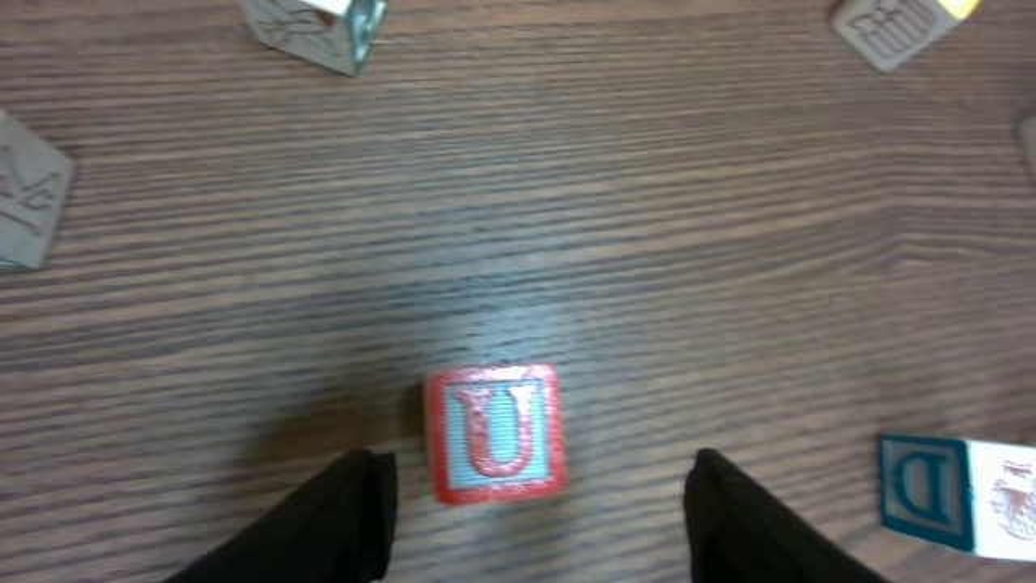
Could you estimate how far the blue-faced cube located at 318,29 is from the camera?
About 145 millimetres from the camera.
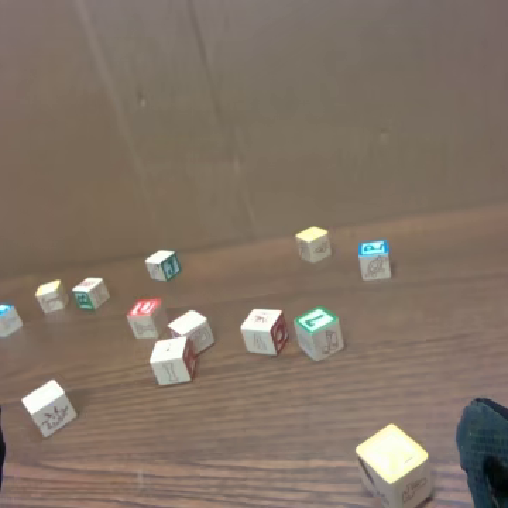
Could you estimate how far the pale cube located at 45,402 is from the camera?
About 389 millimetres from the camera.
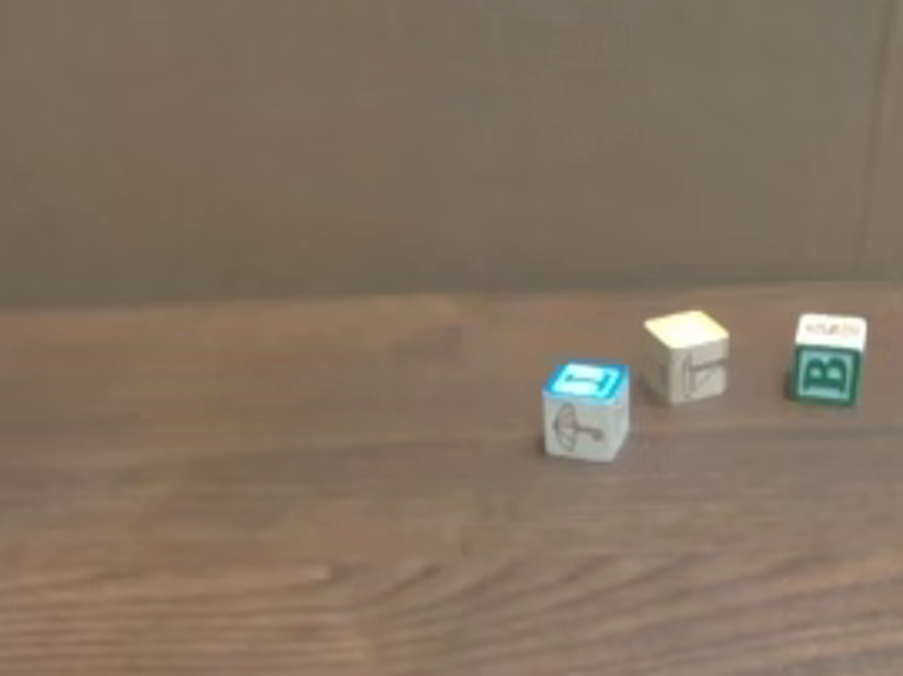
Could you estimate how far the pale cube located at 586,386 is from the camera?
About 454 millimetres from the camera.
